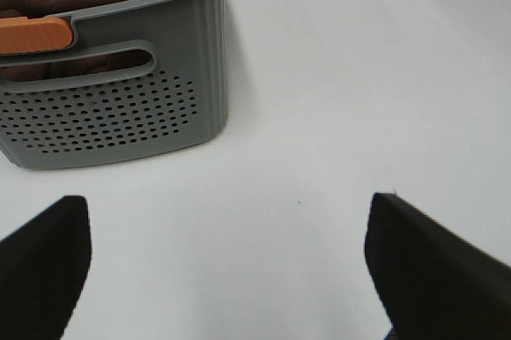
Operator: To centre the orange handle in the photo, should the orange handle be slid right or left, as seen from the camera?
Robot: right
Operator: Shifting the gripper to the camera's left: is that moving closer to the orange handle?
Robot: yes
